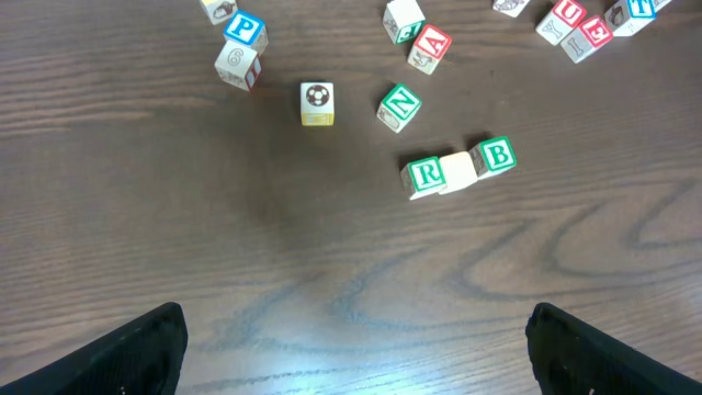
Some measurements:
If this photo were rotated 180 degrees, which would then sit nearer the top edge, the blue-faced cube @ (245, 31) or the ball block @ (315, 91)?
The ball block
If y grows downward from the top of the photo, does the ball block @ (315, 91) have a bigger y than the blue-faced cube @ (245, 31)?
Yes
